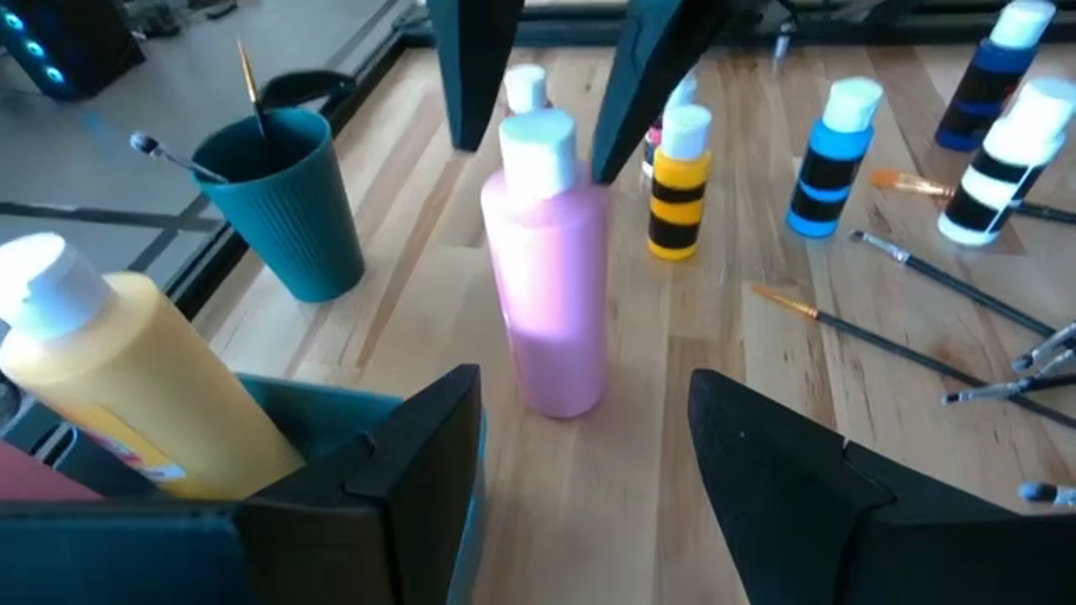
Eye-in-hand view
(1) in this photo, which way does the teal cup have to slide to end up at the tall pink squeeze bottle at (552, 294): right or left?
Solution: Right
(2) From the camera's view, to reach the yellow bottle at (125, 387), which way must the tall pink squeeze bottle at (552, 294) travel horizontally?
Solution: Left
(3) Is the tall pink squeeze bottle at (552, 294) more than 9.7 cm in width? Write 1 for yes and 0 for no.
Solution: 0
